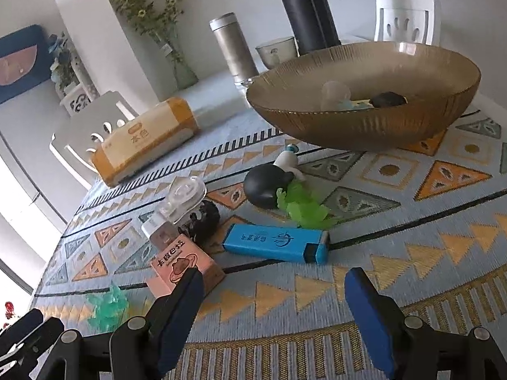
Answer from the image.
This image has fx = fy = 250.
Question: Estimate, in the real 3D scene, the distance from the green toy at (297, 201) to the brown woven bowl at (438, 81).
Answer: approx. 24.0 cm

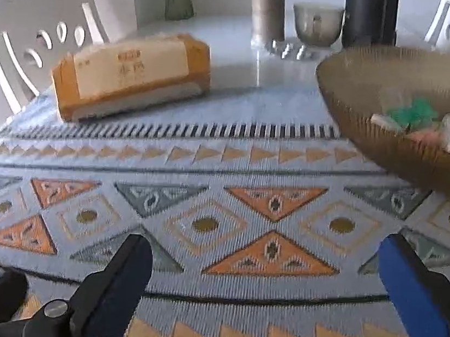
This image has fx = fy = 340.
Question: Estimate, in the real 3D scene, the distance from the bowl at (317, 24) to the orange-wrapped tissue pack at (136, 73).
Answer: approx. 36.5 cm

